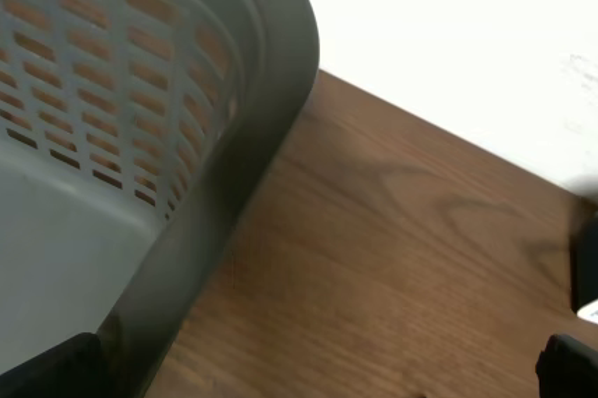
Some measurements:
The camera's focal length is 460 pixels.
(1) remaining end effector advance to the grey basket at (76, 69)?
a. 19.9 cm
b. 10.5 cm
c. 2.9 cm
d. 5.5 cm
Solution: a
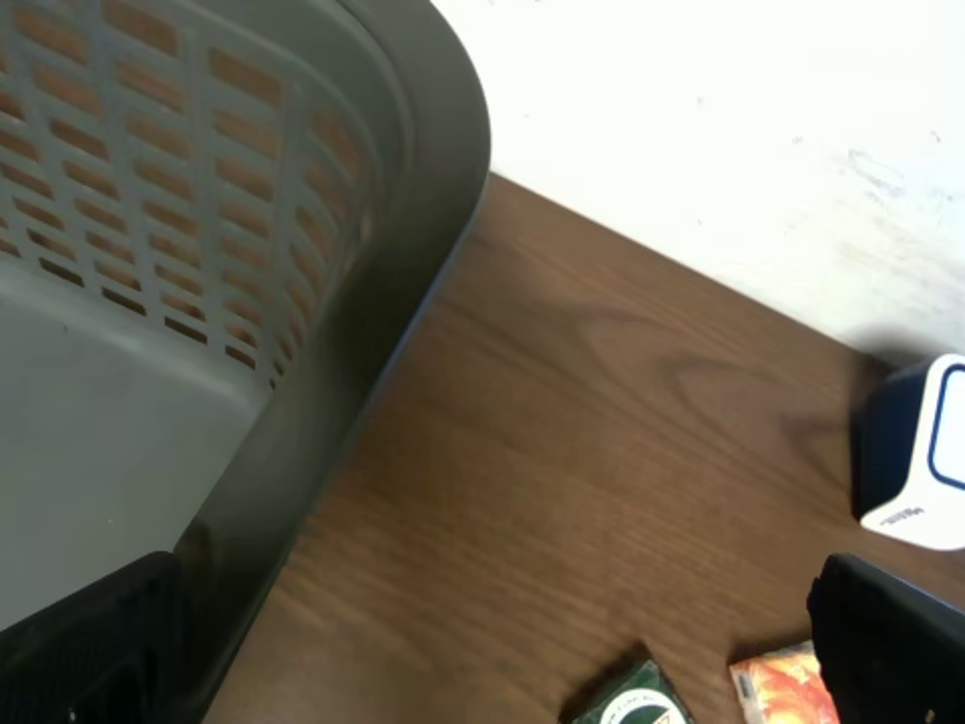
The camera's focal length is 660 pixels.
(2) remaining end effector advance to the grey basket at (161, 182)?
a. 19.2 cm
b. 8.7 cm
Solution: a
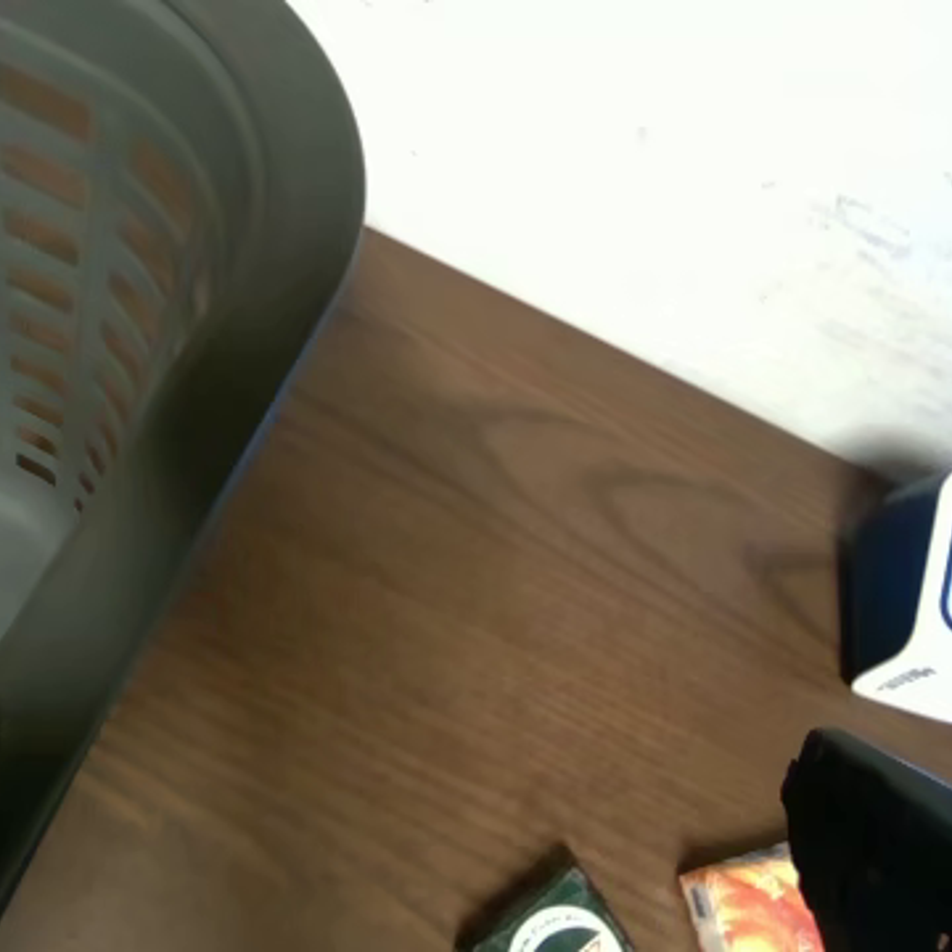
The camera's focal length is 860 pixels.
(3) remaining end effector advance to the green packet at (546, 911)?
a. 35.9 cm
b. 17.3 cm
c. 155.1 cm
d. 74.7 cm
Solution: b
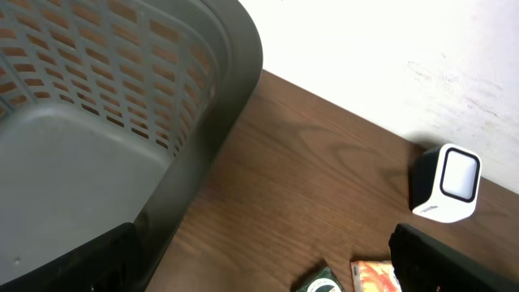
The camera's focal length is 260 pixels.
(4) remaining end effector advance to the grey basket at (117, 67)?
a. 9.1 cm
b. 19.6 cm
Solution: b
